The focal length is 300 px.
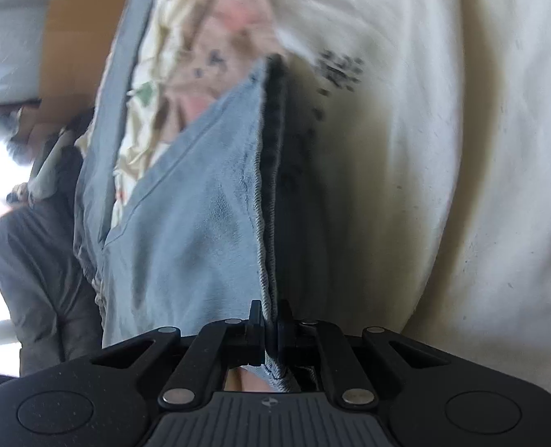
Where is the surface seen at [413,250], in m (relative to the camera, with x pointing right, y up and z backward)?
(0.064, -0.012, -0.130)

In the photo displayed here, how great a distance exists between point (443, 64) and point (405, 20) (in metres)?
0.03

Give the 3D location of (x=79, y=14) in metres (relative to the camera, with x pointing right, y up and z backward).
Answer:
(-0.502, 0.555, -0.521)

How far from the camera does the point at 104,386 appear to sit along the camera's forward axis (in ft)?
0.17

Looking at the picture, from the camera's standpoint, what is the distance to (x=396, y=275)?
138mm

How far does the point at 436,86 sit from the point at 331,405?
12.5cm

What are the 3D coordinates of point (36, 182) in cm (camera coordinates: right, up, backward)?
(-83.4, 15.6, -81.5)

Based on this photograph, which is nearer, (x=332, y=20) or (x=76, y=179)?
(x=332, y=20)

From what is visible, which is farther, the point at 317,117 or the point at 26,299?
the point at 26,299

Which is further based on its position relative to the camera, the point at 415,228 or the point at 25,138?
the point at 25,138

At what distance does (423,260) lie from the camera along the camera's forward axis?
0.414 feet

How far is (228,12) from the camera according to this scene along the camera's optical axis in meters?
0.20

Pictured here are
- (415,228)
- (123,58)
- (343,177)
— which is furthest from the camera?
(123,58)

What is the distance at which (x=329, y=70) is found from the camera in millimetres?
147

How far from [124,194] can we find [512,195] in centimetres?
51.5

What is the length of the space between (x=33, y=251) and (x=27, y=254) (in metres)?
0.03

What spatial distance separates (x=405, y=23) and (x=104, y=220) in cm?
67.6

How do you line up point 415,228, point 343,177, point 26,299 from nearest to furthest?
point 415,228, point 343,177, point 26,299

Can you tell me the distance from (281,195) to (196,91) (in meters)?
0.15

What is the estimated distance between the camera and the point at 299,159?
0.551 feet

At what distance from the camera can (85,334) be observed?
0.81 meters

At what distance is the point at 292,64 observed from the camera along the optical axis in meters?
0.16

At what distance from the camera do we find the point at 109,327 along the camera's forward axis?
0.69 m
